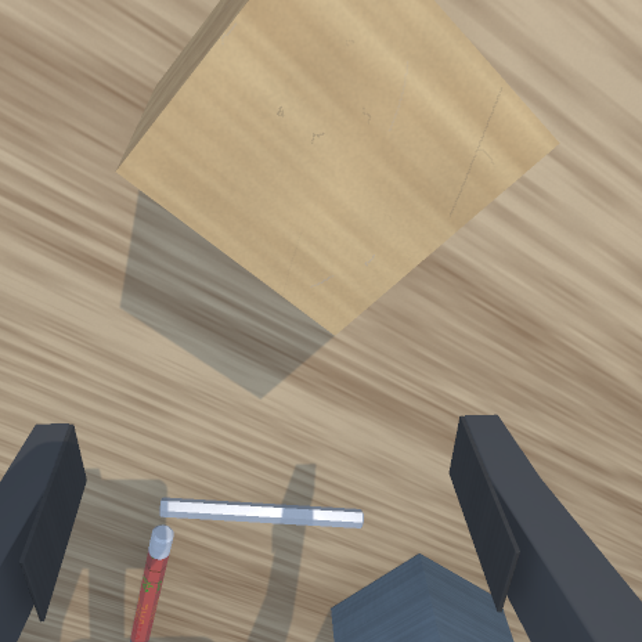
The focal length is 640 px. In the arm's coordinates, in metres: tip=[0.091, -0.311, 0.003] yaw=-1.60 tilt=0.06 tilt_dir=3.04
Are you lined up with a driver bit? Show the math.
Driver bit: at (260, 512)
Going straight down, the gripper lands at: (264, 240)
Gap right in the picture ~ -0.003 m
Gap up in the picture ~ -0.121 m
Picture right, in the arm's axes = (cos(yaw), sin(yaw)) = (cos(-1.60), sin(-1.60)) = (-0.029, -1.000)
Picture up, in the arm's axes = (-sin(yaw), cos(yaw)) = (1.000, -0.029)
Move = gap right * picture right + gap up * picture up = -0.003 * (-0.029, -1.000) + (-0.121) * (1.000, -0.029) = (-0.121, 0.007) m
Target = tip + move = (0.091, -0.311) + (-0.121, 0.007) = (-0.030, -0.304) m
Distance to move = sqrt((-0.121)**2 + 0.007**2) = 0.121 m
Lined up (within 0.02 m)? 0.121 >= 0.02, so no
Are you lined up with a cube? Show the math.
Cube: at (421, 620)
Going straight down, the gripper lands at: (264, 240)
Gap right in the picture ~ 0.062 m
Gap up in the picture ~ -0.162 m
Picture right, in the arm's axes = (cos(yaw), sin(yaw)) = (cos(-1.60), sin(-1.60)) = (-0.029, -1.000)
Picture up, in the arm's axes = (-sin(yaw), cos(yaw)) = (1.000, -0.029)
Move = gap right * picture right + gap up * picture up = 0.062 * (-0.029, -1.000) + (-0.162) * (1.000, -0.029) = (-0.164, -0.057) m
Target = tip + move = (0.091, -0.311) + (-0.164, -0.057) = (-0.073, -0.368) m
Distance to move = sqrt((-0.164)**2 + (-0.057)**2) = 0.174 m
Lined up (within 0.02 m)? 0.174 >= 0.02, so no
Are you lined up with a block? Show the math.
Block: at (331, 143)
Going straight down, the gripper lands at: (264, 240)
Gap right in the picture ~ 0.013 m
Gap up in the picture ~ 0.050 m
Picture right, in the arm's axes = (cos(yaw), sin(yaw)) = (cos(-1.60), sin(-1.60)) = (-0.029, -1.000)
Picture up, in the arm's axes = (-sin(yaw), cos(yaw)) = (1.000, -0.029)
Move = gap right * picture right + gap up * picture up = 0.013 * (-0.029, -1.000) + 0.050 * (1.000, -0.029) = (0.050, -0.014) m
Target = tip + move = (0.091, -0.311) + (0.050, -0.014) = (0.141, -0.325) m
Distance to move = sqrt(0.050**2 + (-0.014)**2) = 0.052 m
Lined up (within 0.02 m)? 0.052 >= 0.02, so no
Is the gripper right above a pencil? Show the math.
Pencil: at (150, 592)
Going straight down, the gripper lands at: (264, 240)
Gap right in the picture ~ -0.055 m
Gap up in the picture ~ -0.172 m
Picture right, in the arm's axes = (cos(yaw), sin(yaw)) = (cos(-1.60), sin(-1.60)) = (-0.029, -1.000)
Picture up, in the arm's axes = (-sin(yaw), cos(yaw)) = (1.000, -0.029)
Move = gap right * picture right + gap up * picture up = -0.055 * (-0.029, -1.000) + (-0.172) * (1.000, -0.029) = (-0.170, 0.060) m
Target = tip + move = (0.091, -0.311) + (-0.170, 0.060) = (-0.079, -0.251) m
Distance to move = sqrt((-0.170)**2 + 0.060**2) = 0.180 m
Lined up (within 0.02 m)? 0.180 >= 0.02, so no
